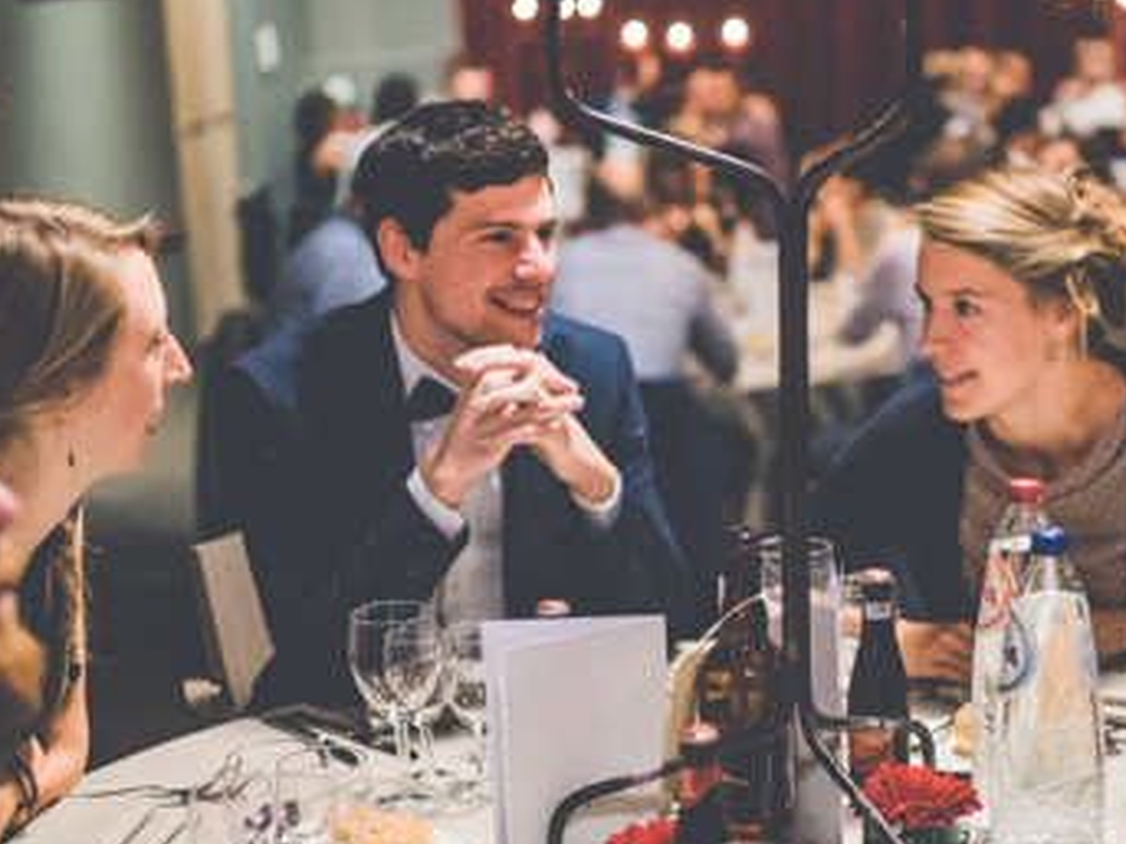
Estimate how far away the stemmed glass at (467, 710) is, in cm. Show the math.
Edges: (463, 620), (472, 804)
Physical size ≈ 19.6 cm
Size in pixels = √((472 - 463)² + (804 - 620)²) = 184 px
Focal length ≈ 1760 px
Depth = focal length · physical size / size in pixels = 1760 · 19.6 / 184 = 187.5 cm
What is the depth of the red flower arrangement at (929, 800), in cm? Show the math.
Edges: (867, 798), (975, 789)
Physical size ≈ 10.0 cm
Size in pixels = √((975 - 867)² + (798 - 789)²) = 108 px
Depth = focal length · physical size / size in pixels = 1760 · 10.0 / 108 = 163.0 cm
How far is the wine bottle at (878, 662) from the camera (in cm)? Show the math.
Edges: (875, 567), (875, 771)
Physical size ≈ 20.6 cm
Size in pixels = 771 - 567 = 204 px
Depth = focal length · physical size / size in pixels = 1760 · 20.6 / 204 = 177.7 cm
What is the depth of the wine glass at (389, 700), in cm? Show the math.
Edges: (391, 600), (398, 808)
Physical size ≈ 21.4 cm
Size in pixels = √((398 - 391)² + (808 - 600)²) = 208 px
Depth = focal length · physical size / size in pixels = 1760 · 21.4 / 208 = 181.1 cm
